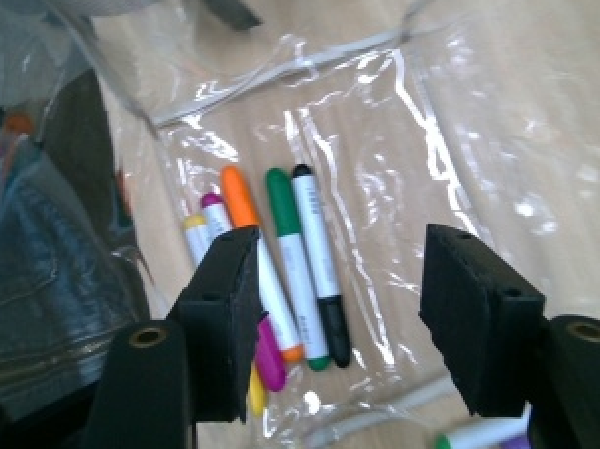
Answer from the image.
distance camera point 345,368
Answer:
Point 345,368 sits about 28.3 centimetres away.
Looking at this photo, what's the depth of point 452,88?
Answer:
Roughly 31.1 centimetres.
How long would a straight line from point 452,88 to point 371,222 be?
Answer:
I'd say 11.7 centimetres.
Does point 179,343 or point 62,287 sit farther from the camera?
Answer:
Point 62,287, by depth.
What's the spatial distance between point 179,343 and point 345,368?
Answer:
23.7 centimetres or so.
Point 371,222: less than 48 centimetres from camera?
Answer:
Yes.
